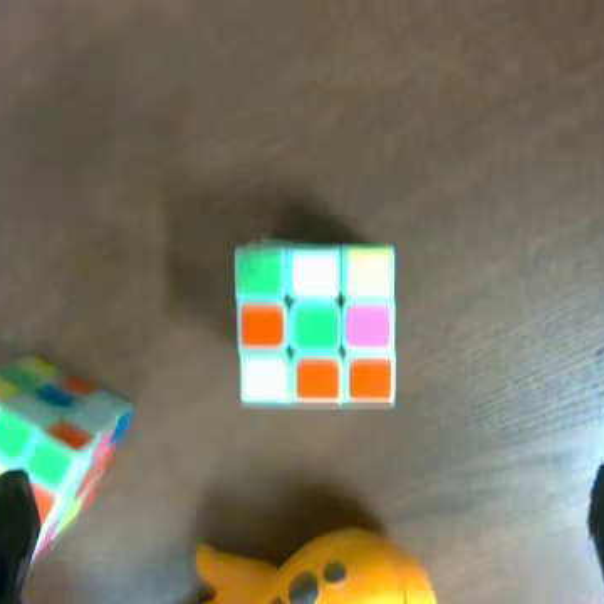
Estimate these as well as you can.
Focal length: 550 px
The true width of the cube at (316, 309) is 6 centimeters.
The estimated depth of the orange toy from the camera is 21 centimeters.
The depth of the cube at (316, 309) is 19 centimeters.
